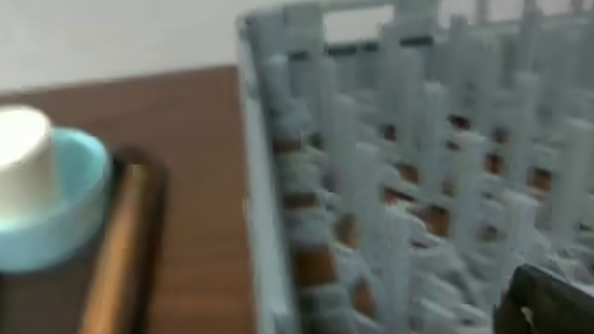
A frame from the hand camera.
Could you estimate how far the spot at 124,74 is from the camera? 61.0 cm
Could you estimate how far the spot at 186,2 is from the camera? 57.5 cm
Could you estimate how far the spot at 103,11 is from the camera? 56.8 cm
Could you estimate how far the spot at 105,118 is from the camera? 53.3 cm
